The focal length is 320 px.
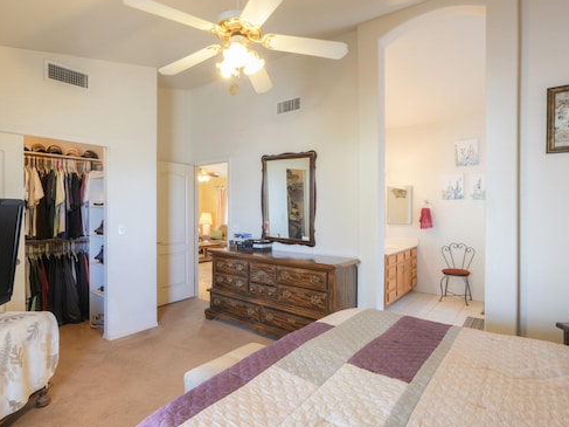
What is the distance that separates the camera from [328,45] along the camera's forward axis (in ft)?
6.10

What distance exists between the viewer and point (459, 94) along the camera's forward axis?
3953 mm

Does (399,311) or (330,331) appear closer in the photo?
(330,331)

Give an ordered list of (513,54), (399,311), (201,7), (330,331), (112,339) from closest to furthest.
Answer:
(330,331) < (513,54) < (201,7) < (112,339) < (399,311)

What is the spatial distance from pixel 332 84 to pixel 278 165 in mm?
1051

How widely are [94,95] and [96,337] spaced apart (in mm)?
2447

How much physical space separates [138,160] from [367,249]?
2564 millimetres

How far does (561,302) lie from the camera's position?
1999 millimetres

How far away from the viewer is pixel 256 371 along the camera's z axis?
1217 mm

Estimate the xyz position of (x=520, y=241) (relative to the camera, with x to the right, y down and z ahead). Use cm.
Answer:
(162, 19, 213)

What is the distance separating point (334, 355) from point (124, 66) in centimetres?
350

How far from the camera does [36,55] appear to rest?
285 centimetres

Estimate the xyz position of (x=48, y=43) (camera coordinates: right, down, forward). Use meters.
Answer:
(-1.98, -1.43, 2.76)

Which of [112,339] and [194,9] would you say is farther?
[112,339]

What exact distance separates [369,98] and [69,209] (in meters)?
3.48

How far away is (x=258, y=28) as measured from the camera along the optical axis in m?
1.78

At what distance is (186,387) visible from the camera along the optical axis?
1716mm

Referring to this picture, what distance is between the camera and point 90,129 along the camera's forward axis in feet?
10.4

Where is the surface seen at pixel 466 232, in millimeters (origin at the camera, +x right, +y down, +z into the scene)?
(2750, 280, 4698)

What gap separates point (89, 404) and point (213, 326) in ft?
4.88

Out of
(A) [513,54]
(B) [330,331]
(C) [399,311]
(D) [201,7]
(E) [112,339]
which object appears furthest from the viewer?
(C) [399,311]

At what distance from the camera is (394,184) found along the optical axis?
17.7 ft

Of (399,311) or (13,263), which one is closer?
(13,263)
